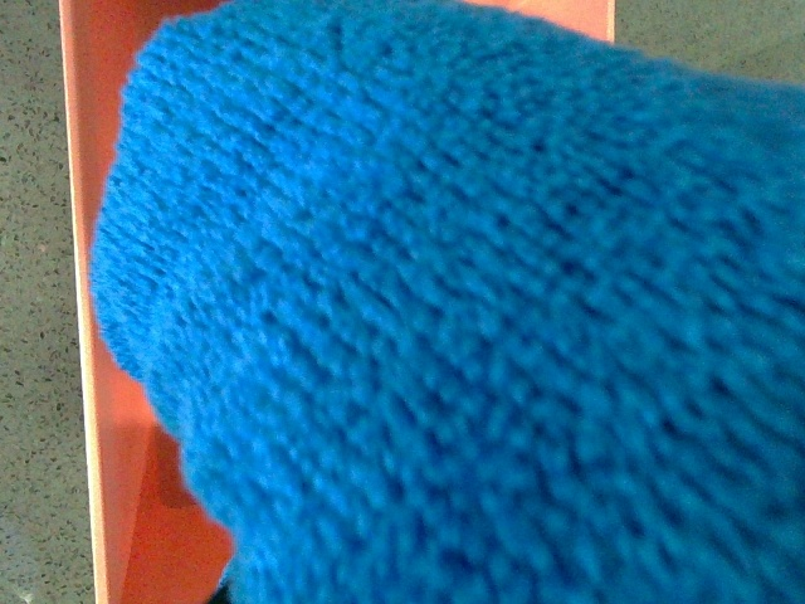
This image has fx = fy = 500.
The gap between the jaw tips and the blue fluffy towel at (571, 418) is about 1 inch.
